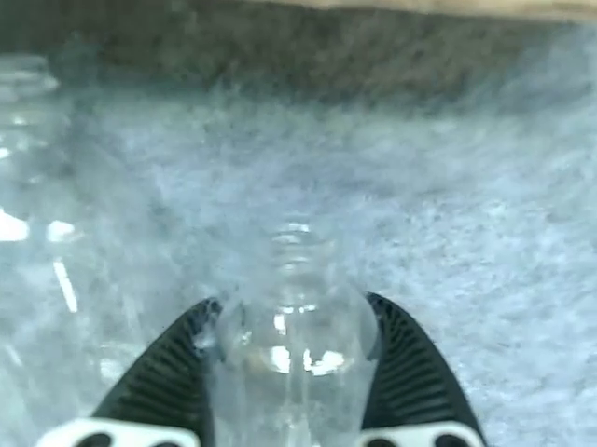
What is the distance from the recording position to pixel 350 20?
84 mm

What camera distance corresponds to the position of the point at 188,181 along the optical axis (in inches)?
3.99

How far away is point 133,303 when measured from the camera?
4.69 inches

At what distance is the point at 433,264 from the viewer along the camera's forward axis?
4.36 inches

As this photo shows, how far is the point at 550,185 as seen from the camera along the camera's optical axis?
100mm

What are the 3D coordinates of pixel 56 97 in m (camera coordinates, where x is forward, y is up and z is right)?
(0.093, 0.028, -0.055)

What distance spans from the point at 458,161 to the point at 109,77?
79 mm

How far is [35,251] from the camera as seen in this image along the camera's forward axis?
0.112m

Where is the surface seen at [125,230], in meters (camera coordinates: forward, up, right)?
(0.108, -0.002, -0.047)

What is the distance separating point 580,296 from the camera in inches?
4.51

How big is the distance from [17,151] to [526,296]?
13.4cm

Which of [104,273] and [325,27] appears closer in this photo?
[325,27]

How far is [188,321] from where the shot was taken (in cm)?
10.5

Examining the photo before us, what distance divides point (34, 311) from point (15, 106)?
2.36 inches

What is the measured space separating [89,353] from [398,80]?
0.386 feet

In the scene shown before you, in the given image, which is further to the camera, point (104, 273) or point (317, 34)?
point (104, 273)

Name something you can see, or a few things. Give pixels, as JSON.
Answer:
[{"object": "uncapped clear bottle", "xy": [294, 358]}]

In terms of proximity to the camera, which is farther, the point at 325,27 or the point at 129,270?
the point at 129,270
